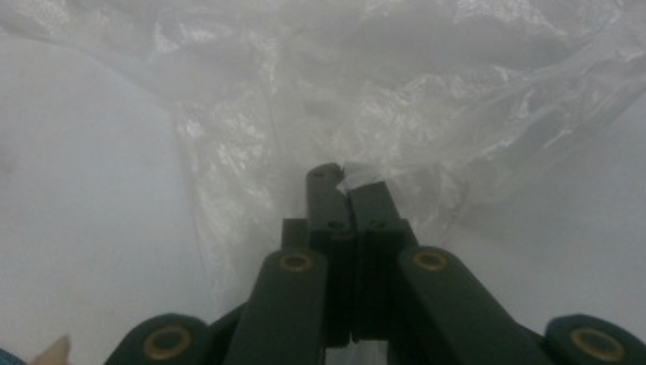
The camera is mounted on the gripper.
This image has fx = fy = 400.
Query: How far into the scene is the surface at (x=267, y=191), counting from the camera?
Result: Roughly 11 cm
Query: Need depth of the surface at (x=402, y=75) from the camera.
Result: Roughly 12 cm
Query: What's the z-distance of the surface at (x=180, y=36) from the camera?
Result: Roughly 12 cm
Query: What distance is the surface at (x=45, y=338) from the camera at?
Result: Roughly 12 cm
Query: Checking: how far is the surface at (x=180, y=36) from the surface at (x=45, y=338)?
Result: Roughly 10 cm
